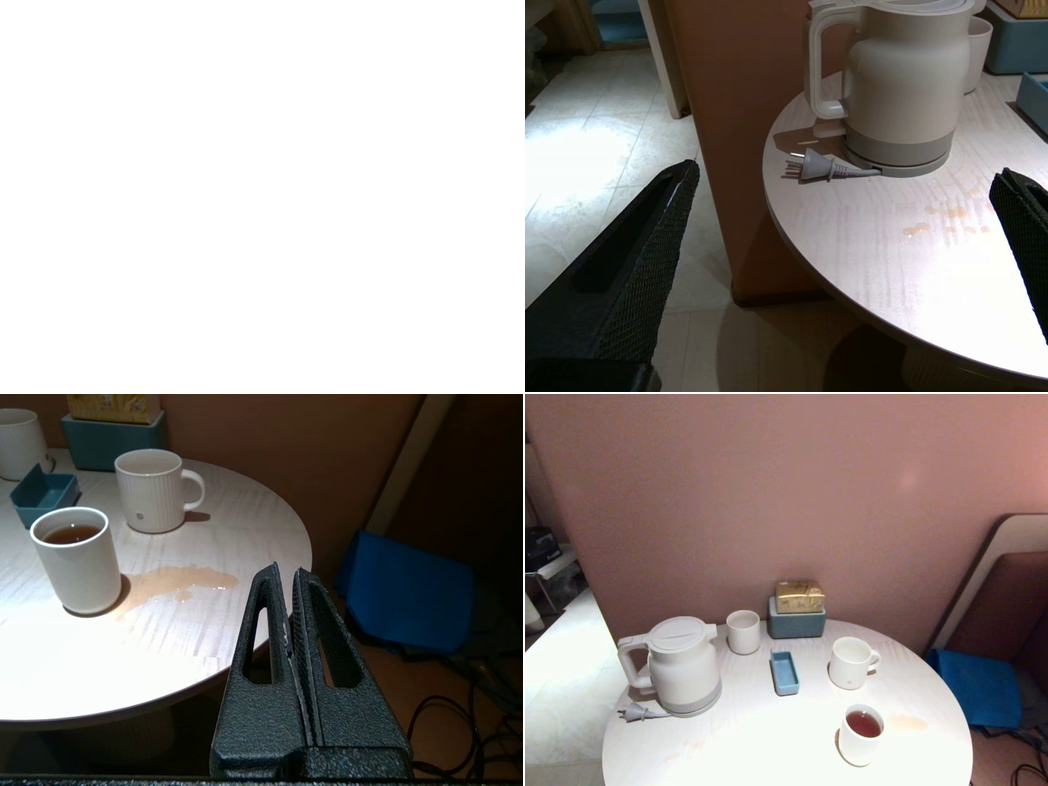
Measured from the camera, the kettle at x=905, y=79 is 406 mm away.
Measured point to point, point x=976, y=331 and point x=591, y=89 are 2493 mm apart.
The vector from point x=820, y=148 to the kettle at x=905, y=79 has a length of 153 mm.
